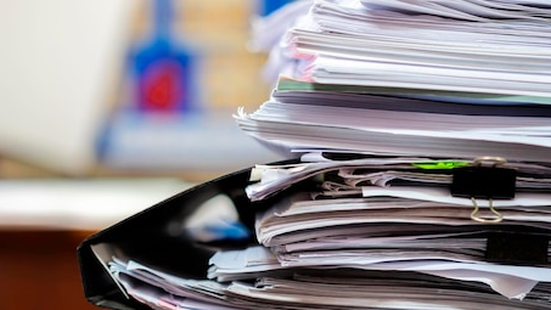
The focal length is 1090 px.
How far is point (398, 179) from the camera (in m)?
0.570
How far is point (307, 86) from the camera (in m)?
0.557
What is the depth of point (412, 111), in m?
0.574
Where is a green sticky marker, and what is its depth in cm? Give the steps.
Pixel: (440, 164)
Endpoints: (414, 165), (470, 163)
Span in the image = √((470 − 414)² + (165 − 163)²) = 56 px
Real span ≈ 2.9 cm
Depth = focal length × real span / span in the image = 1090 × 2.9 / 56 = 56.4 cm
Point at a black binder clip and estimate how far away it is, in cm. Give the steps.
Pixel: (484, 185)
Endpoints: (453, 182), (515, 187)
Span in the image = √((515 − 453)² + (187 − 182)²) = 62 px
Real span ≈ 3.2 cm
Depth = focal length × real span / span in the image = 1090 × 3.2 / 62 = 56.3 cm
